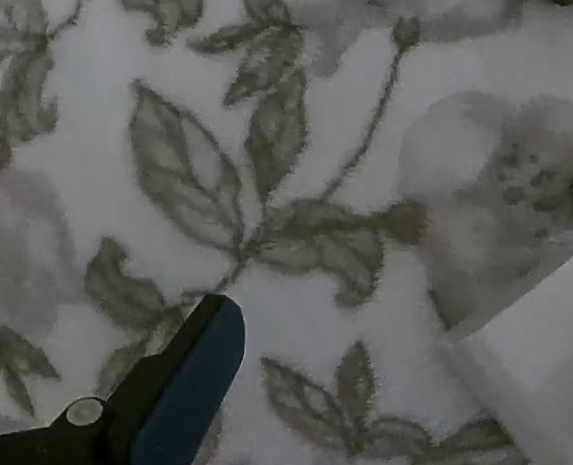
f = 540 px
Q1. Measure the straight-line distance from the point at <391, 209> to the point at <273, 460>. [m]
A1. Approximately 0.075m.

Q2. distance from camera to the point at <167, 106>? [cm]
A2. Depth: 15.2cm.

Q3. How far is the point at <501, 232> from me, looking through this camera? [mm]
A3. Maybe 133mm.

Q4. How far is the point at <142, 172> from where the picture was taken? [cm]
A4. Depth: 15.0cm.

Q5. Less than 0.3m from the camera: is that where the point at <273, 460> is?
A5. yep

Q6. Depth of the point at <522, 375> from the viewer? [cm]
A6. Looks like 10.3cm.

